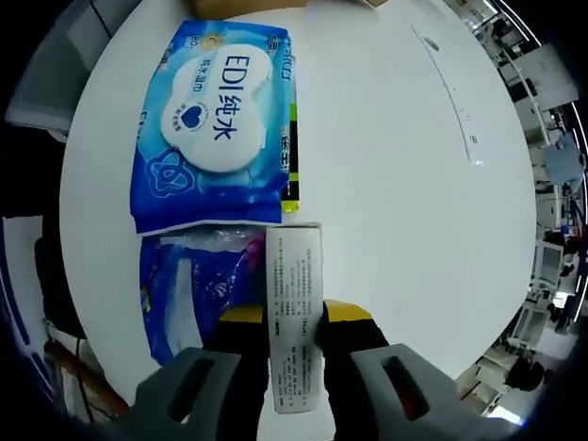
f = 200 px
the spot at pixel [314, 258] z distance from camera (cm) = 10
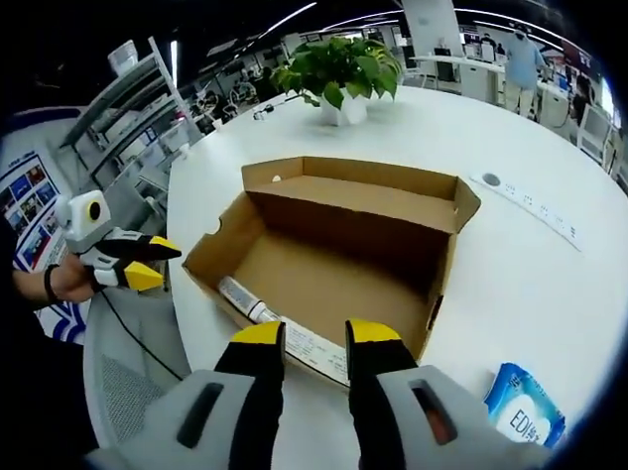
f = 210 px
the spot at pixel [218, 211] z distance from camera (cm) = 47
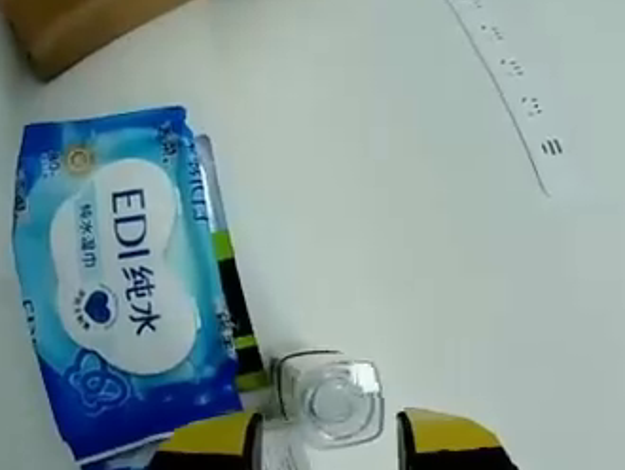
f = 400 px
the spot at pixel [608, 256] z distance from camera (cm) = 30
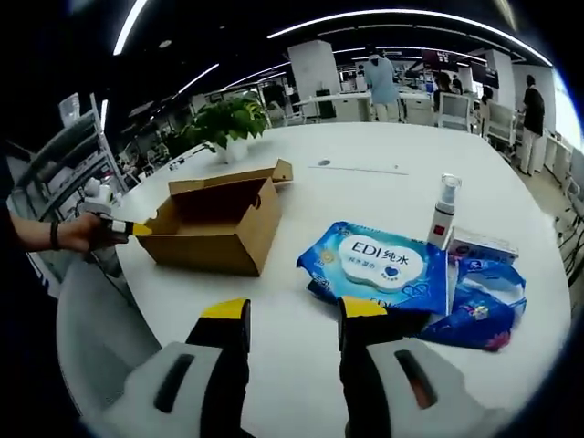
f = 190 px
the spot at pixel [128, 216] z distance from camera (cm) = 69
